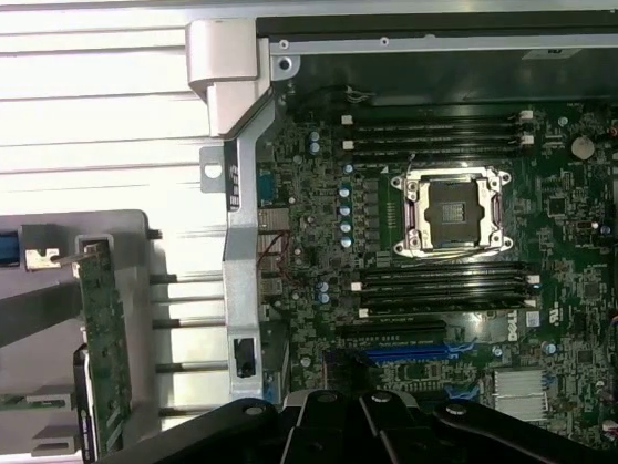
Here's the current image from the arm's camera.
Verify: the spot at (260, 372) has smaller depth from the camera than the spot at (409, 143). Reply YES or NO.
YES.
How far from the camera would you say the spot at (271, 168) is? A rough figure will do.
36 cm.
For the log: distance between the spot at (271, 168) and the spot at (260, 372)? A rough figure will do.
19 cm.
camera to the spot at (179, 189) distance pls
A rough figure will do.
39 cm.
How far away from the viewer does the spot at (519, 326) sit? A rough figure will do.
37 cm.
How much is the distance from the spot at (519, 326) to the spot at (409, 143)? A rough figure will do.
18 cm.
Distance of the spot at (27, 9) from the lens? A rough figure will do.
38 cm.
